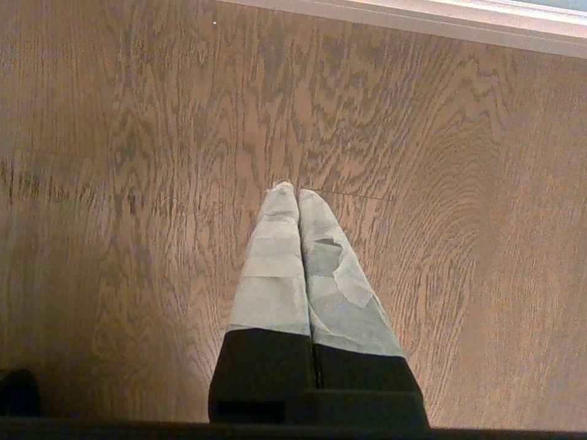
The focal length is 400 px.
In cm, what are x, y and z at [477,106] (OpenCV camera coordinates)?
(24.0, -14.9, 53.9)

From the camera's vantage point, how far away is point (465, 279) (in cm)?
57.2

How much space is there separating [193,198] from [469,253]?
15.17 inches

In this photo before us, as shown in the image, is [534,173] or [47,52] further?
[534,173]

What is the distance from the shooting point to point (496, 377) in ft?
1.962

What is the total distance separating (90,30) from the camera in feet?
1.555

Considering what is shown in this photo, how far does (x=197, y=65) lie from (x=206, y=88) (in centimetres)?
3.1

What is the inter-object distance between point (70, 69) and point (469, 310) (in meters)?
0.627

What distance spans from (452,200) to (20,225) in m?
0.582

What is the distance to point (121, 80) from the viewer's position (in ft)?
1.593

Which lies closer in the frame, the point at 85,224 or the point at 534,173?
the point at 85,224

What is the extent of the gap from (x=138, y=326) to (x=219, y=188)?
222 mm

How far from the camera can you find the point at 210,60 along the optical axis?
0.494m

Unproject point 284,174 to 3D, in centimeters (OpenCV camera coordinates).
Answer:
(-1.3, -6.0, 52.2)

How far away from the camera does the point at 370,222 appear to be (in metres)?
0.545

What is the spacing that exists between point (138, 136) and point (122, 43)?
0.117 metres

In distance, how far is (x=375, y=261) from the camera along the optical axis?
1.815 ft

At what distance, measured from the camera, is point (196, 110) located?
0.501 m

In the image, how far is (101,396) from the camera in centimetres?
53.8

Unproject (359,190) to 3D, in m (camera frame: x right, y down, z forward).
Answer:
(0.086, -0.040, 0.537)

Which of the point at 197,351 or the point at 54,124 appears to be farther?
the point at 197,351
